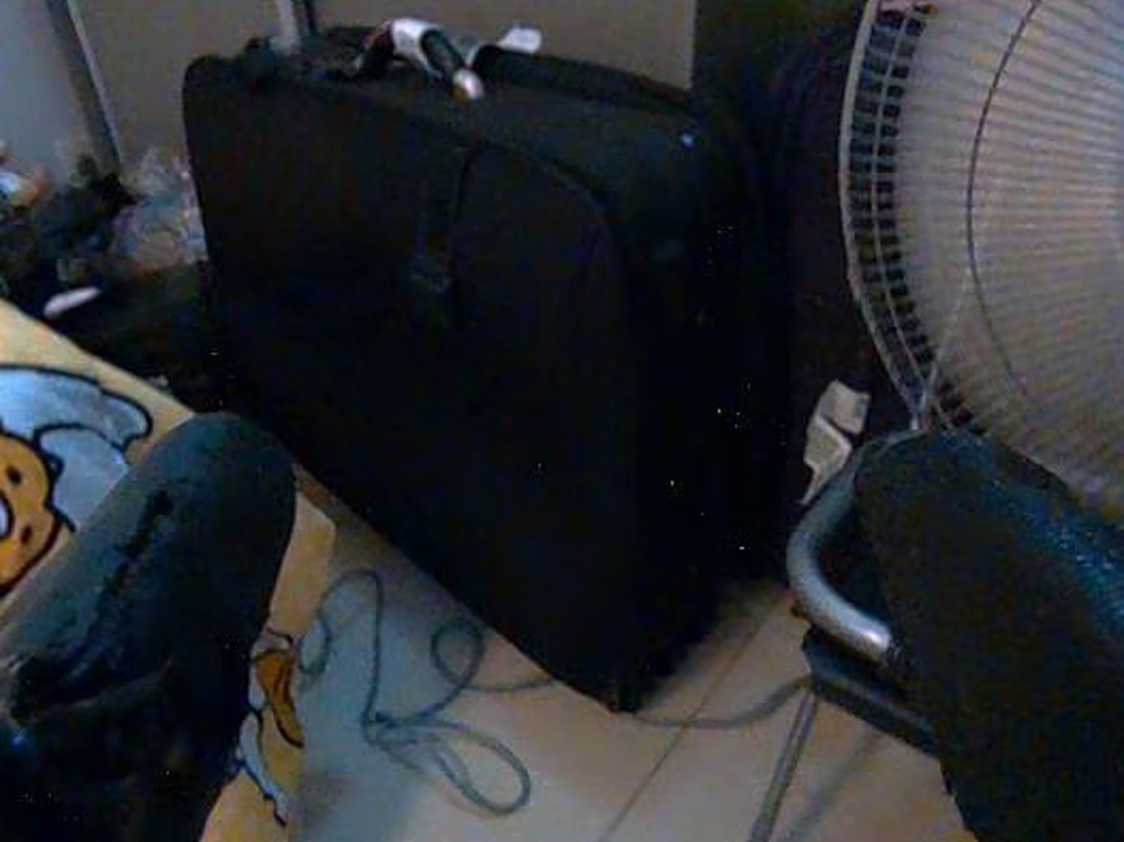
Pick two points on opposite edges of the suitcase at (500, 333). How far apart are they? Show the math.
Actual size ≈ 53.9 cm
Opposite edges: (462, 102), (558, 676)
Size in the image = √((558 − 462)² + (676 − 102)²) = 582 px
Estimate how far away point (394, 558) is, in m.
1.045
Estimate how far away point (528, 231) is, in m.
0.617
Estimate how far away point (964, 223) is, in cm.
41.9
